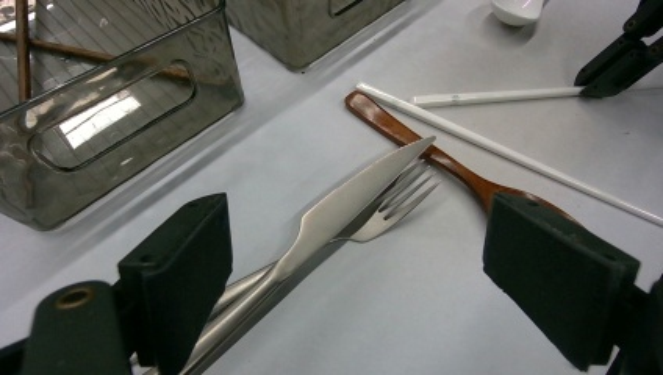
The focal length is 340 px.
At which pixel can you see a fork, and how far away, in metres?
[396, 207], 0.208 metres

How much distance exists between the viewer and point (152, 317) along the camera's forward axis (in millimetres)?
64

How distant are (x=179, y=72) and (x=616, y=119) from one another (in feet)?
1.06

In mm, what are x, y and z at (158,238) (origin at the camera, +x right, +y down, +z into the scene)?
(-38, 11, 74)

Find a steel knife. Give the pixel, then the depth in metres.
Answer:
(352, 200), 0.195 metres

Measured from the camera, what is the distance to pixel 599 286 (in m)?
0.06

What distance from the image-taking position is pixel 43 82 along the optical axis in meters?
0.25

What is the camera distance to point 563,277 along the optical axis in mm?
71

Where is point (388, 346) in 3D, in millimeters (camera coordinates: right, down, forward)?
(30, 82, 175)

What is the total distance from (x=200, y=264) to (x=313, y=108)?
18.4cm

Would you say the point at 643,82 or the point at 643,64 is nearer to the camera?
the point at 643,64

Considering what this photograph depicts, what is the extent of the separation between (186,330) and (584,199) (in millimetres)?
244

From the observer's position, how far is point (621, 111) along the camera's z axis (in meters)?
0.25

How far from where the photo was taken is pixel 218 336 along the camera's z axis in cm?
17.0

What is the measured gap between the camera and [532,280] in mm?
80

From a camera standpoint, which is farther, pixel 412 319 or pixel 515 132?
pixel 515 132

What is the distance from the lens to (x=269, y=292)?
180 millimetres

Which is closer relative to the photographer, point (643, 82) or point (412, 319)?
point (412, 319)

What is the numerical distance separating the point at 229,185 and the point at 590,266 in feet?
0.62
